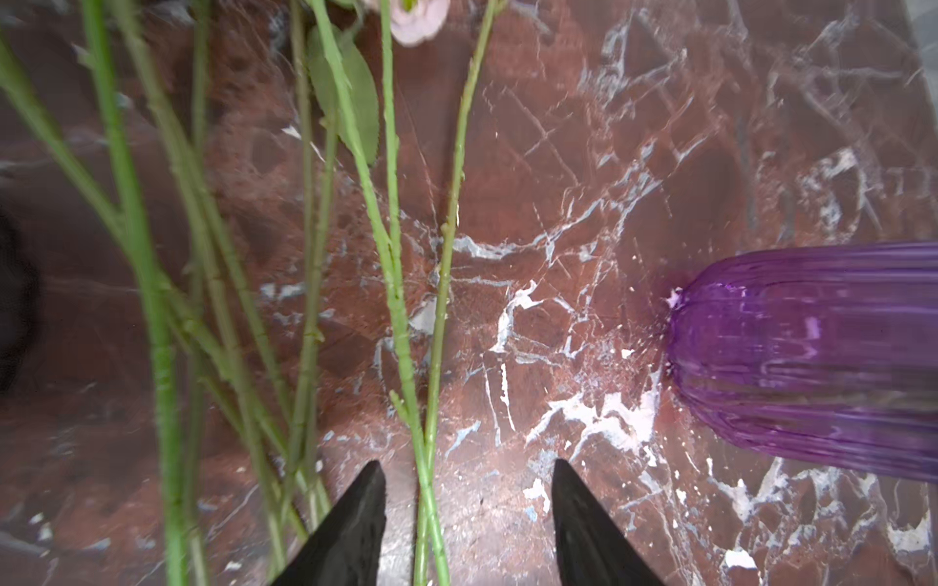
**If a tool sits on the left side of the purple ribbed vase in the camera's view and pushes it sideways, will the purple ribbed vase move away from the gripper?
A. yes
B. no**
A

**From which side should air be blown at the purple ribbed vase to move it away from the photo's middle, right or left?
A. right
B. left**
B

